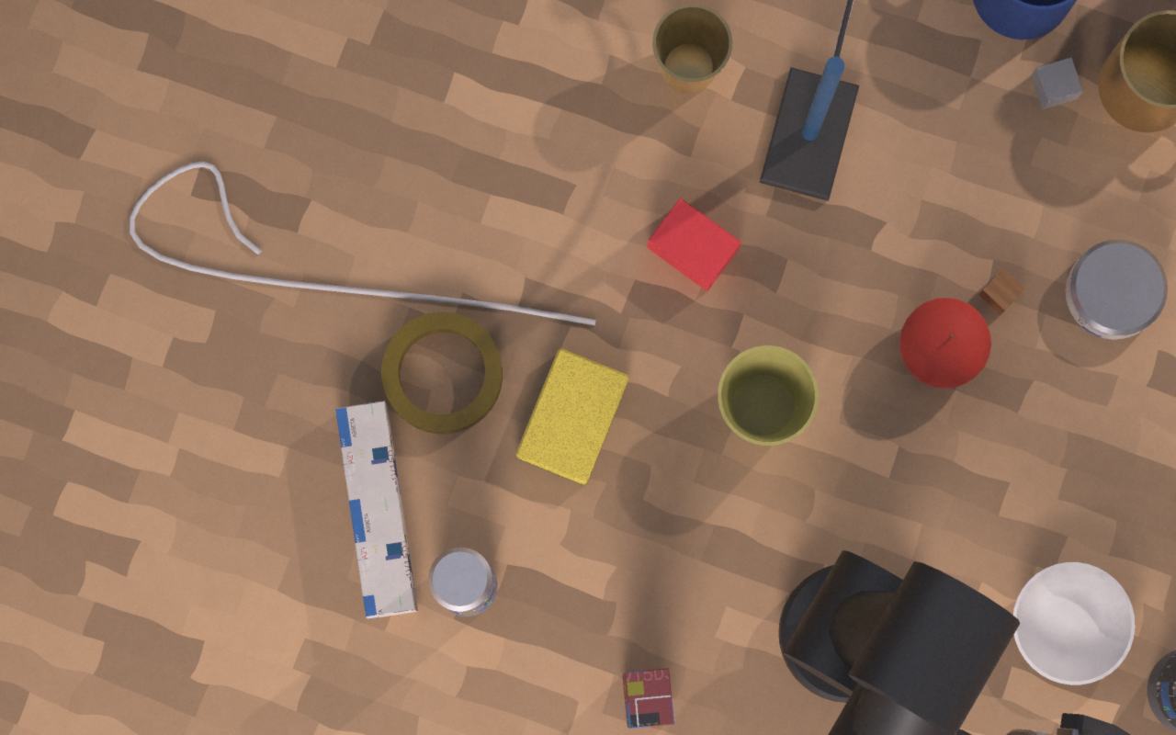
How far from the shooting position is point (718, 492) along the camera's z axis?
2381mm

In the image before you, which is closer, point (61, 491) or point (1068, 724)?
point (1068, 724)

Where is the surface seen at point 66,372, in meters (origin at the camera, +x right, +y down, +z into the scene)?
(-0.461, 0.004, 2.395)

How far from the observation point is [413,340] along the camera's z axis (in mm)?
2381

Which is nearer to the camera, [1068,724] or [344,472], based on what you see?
[1068,724]

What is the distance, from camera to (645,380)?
239.3 cm

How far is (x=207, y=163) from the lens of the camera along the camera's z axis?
2.414m

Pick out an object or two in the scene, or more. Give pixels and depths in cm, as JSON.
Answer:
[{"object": "box", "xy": [694, 244], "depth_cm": 236.9}, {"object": "bowl", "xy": [1074, 623], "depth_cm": 236.2}]

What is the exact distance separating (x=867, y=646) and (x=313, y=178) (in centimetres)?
70.7

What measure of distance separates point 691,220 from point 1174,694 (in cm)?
57.6

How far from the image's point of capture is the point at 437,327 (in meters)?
2.375

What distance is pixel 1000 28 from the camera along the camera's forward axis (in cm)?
241.7

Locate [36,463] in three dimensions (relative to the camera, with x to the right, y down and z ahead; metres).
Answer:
(-0.485, 0.084, 2.385)

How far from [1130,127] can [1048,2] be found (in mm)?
134

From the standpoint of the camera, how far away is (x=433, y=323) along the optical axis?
237.6 centimetres

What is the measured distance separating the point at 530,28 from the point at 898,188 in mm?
359

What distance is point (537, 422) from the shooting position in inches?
93.03
